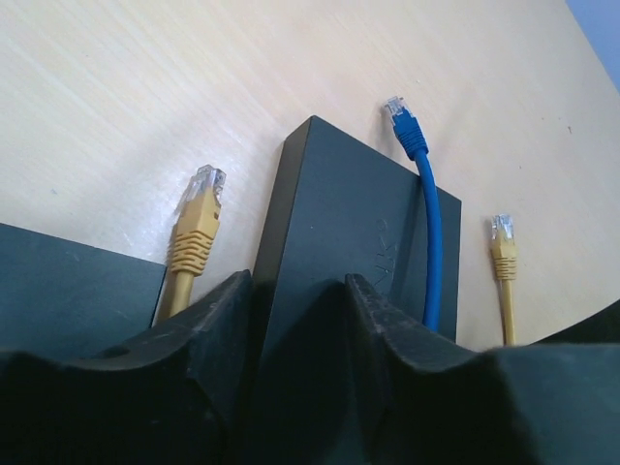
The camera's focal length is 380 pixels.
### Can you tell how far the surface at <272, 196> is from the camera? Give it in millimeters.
153 millimeters.

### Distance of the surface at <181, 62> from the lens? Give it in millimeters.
144 millimeters.

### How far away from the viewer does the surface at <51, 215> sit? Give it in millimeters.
111 millimeters.

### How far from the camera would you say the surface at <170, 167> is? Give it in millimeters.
134 millimeters.

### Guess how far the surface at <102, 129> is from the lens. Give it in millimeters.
124 millimeters.

